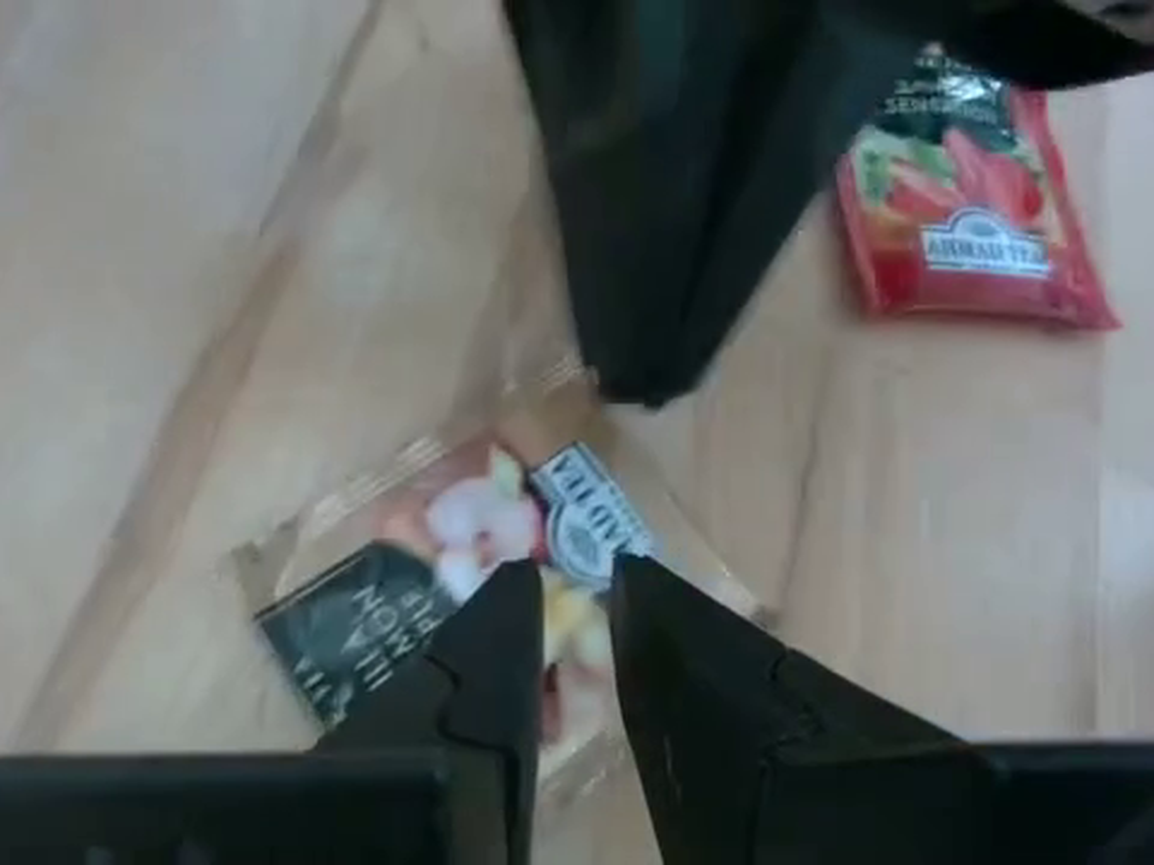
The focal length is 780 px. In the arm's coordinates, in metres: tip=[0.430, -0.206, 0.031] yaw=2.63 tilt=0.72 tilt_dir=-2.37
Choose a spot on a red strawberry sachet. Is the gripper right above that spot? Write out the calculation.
Red strawberry sachet: at (953, 183)
Where the gripper would land: (510, 605)
Offset right in the picture ≈ 0.103 m
Offset up in the picture ≈ 0.098 m
Picture right, in the arm's axes = (cos(yaw), sin(yaw)) = (cos(2.63), sin(2.63)) = (-0.872, 0.490)
Picture up, in the arm's axes = (-sin(yaw), cos(yaw)) = (-0.490, -0.872)
Move = offset right · picture right + offset up · picture up = 0.103 · (-0.872, 0.490) + 0.098 · (-0.490, -0.872) = (-0.138, -0.035) m
New position = tip + move = (0.430, -0.206) + (-0.138, -0.035) = (0.292, -0.241) m
Distance to move = √((-0.138)² + (-0.035)²) = 0.142 m
Lined up (within 0.02 m)? 0.142 ≥ 0.02, so no
